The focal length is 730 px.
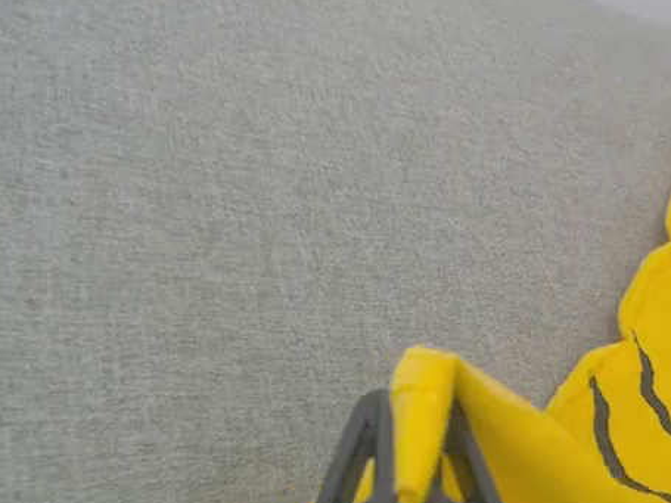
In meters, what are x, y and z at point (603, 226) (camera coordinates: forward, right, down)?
(0.289, 0.109, -0.010)

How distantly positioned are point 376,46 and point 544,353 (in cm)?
15.0

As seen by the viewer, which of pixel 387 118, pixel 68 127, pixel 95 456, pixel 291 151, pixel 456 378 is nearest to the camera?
pixel 456 378

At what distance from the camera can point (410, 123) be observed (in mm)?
283

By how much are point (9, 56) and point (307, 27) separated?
113 mm

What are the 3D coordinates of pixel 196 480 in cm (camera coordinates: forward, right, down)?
(17.4, -3.3, 5.4)

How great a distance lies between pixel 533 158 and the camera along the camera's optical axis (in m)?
0.300

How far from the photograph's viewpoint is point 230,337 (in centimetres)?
19.8

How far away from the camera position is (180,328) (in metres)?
0.194

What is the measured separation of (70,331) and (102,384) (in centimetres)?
1.6

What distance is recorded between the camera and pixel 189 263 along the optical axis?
0.679 feet

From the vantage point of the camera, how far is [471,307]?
0.769 feet

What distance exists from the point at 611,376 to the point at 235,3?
0.198m

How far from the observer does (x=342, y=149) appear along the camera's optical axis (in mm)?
258

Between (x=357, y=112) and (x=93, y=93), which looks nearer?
(x=93, y=93)

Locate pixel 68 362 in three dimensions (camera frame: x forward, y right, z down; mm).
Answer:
(179, -63, 27)

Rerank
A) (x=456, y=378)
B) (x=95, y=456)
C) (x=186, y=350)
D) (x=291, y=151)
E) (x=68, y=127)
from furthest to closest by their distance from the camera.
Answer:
1. (x=291, y=151)
2. (x=68, y=127)
3. (x=186, y=350)
4. (x=95, y=456)
5. (x=456, y=378)

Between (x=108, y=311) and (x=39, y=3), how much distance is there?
12.0 centimetres

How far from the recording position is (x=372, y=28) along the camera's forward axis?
319 millimetres

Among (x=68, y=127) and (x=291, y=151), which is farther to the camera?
(x=291, y=151)

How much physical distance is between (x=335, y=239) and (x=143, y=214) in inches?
2.22

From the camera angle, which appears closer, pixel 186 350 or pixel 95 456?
pixel 95 456

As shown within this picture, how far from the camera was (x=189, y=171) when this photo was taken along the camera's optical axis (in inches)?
8.92
